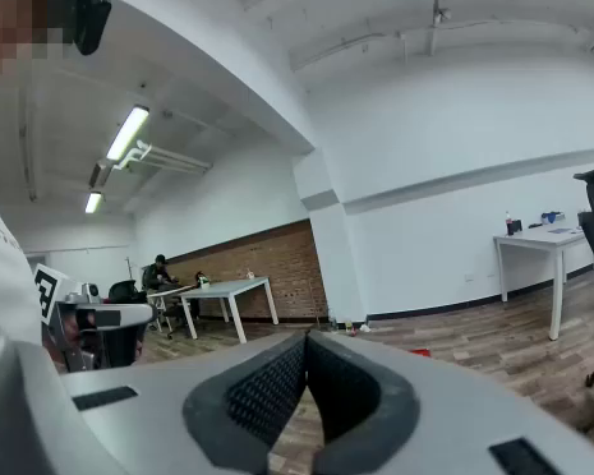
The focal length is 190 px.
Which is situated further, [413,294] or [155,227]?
[155,227]

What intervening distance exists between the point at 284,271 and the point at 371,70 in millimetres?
2893

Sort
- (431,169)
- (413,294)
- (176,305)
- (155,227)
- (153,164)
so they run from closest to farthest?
1. (431,169)
2. (413,294)
3. (153,164)
4. (176,305)
5. (155,227)

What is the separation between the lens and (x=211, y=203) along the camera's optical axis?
3.166 metres

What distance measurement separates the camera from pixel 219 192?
307.6cm

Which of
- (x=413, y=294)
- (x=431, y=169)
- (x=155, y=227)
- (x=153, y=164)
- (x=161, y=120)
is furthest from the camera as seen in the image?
(x=155, y=227)

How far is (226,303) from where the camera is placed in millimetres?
3258

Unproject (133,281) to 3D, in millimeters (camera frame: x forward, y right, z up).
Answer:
(1470, -1500, -396)

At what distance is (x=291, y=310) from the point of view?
2.666 m

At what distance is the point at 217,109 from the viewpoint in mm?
2307

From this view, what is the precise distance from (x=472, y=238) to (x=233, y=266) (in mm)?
3338

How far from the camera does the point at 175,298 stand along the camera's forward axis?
2.916 metres

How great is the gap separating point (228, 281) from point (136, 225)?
13.144 ft

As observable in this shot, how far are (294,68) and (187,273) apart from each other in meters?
4.054

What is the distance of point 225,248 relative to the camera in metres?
3.212

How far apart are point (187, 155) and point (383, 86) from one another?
129.26 inches

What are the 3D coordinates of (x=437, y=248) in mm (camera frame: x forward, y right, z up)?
(1798, 1519, -117)

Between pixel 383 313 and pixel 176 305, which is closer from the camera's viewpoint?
pixel 383 313

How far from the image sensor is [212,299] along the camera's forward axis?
339.3cm

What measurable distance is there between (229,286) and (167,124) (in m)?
2.558

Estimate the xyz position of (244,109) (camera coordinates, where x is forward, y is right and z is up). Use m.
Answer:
(1.269, -0.398, 0.950)

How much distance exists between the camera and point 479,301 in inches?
61.57
